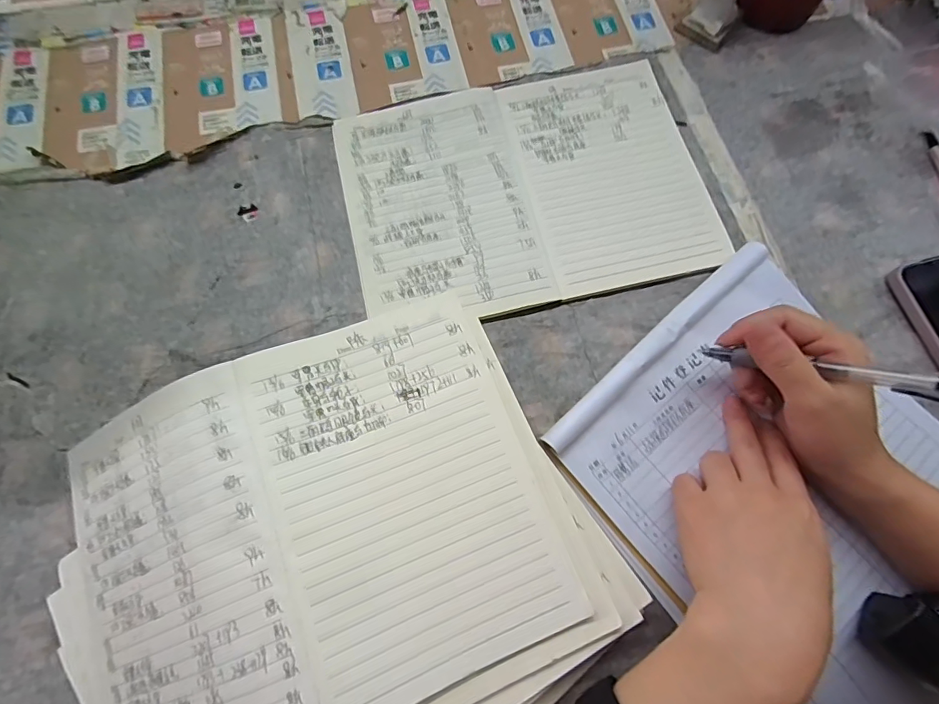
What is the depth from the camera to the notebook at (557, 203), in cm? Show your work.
Opposite edges: (350, 230), (693, 160)
True size parallel to the image plane: about 27.6 cm
Size in pixels = sqrt((693 - 350)^2 + (230 - 160)^2) = 350 px
Focal length: about 470 px
Depth = focal length * true size / size in pixels = 470 * 27.6 / 350 = 37.1 cm
